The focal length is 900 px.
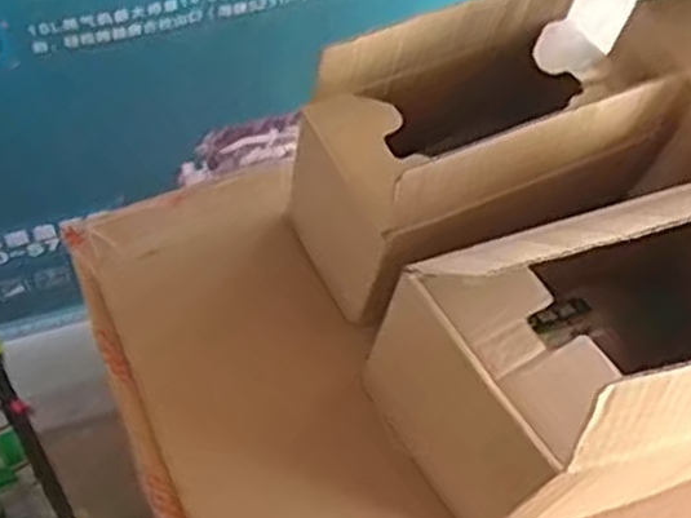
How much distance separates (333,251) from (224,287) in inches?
3.24

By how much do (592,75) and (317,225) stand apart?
0.665 feet

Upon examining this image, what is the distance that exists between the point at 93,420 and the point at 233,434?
0.830 meters

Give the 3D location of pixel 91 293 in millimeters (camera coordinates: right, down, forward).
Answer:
(-182, 25, 633)

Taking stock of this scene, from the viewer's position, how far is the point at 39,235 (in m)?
1.139

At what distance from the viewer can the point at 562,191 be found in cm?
57.8

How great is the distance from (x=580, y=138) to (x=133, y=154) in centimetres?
66.8

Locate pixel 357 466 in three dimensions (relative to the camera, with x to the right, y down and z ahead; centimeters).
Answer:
(0.7, 13.5, 58.9)

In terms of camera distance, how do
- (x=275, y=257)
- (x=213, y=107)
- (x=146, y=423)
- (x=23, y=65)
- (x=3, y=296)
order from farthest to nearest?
1. (x=3, y=296)
2. (x=213, y=107)
3. (x=23, y=65)
4. (x=275, y=257)
5. (x=146, y=423)

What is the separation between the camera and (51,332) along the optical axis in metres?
1.336

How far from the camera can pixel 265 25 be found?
3.179 ft

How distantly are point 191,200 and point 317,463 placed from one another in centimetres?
21.4

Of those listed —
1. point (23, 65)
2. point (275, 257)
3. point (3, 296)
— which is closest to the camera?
point (275, 257)

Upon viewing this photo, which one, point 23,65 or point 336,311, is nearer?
point 336,311

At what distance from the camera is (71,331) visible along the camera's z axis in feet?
4.416

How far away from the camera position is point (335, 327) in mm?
652

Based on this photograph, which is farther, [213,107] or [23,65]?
[213,107]

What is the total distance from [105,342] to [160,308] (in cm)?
4.5

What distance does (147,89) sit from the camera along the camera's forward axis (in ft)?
3.258

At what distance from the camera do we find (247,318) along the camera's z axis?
24.98 inches

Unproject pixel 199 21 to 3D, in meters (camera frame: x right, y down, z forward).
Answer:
(-0.152, -0.247, 0.931)

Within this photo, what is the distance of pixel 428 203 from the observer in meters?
0.513
